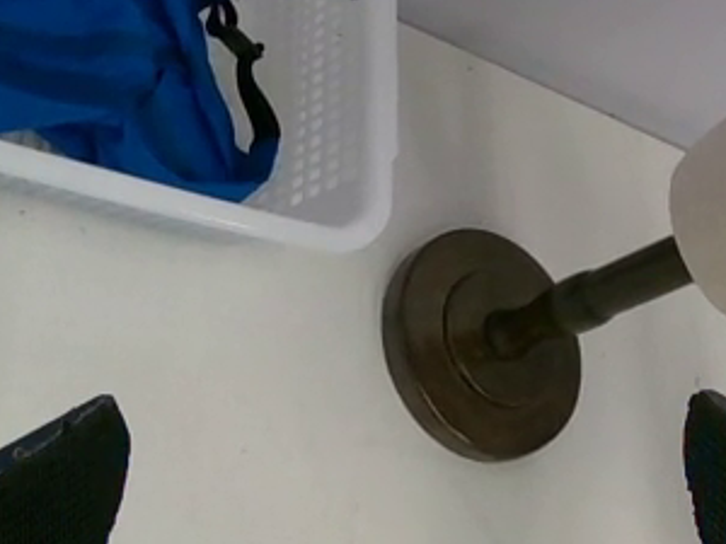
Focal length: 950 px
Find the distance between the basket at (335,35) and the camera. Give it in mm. Approximately 558 mm
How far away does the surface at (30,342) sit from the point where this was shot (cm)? Approximately 47.0 cm
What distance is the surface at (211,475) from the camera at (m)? Approximately 0.497 m
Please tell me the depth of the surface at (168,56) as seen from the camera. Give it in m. Approximately 0.547 m
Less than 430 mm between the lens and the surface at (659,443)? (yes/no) No
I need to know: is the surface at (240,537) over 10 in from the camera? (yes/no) Yes
